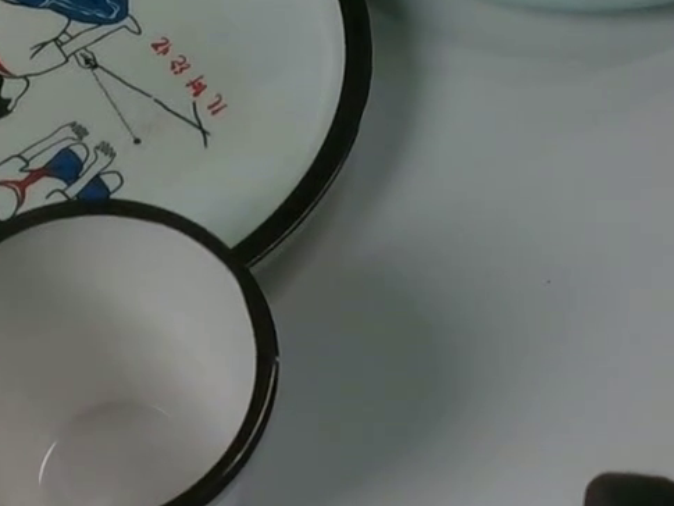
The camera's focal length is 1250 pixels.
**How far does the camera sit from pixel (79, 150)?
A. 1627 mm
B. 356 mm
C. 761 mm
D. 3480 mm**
B. 356 mm

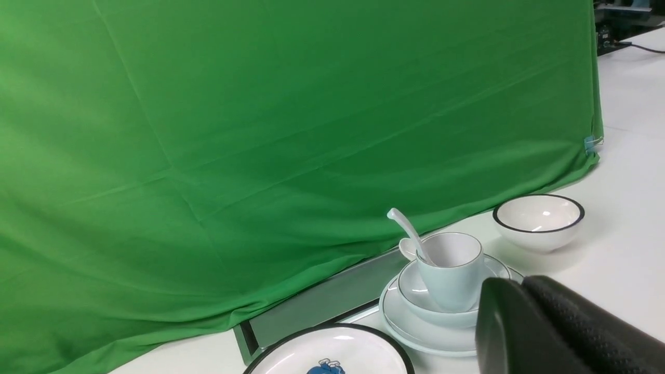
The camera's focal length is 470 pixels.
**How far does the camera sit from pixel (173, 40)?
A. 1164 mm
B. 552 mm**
B. 552 mm

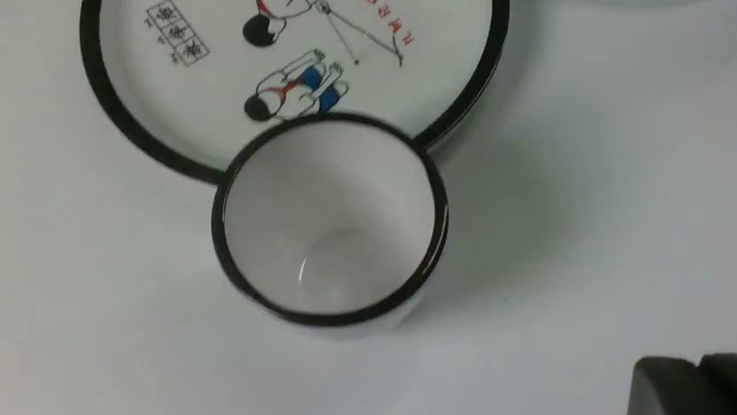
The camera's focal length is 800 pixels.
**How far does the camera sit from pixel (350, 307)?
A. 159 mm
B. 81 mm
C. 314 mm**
C. 314 mm

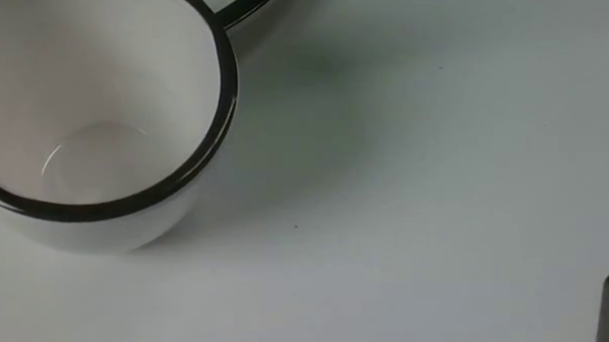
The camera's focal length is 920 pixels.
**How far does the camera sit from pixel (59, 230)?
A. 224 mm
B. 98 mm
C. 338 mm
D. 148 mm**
A. 224 mm

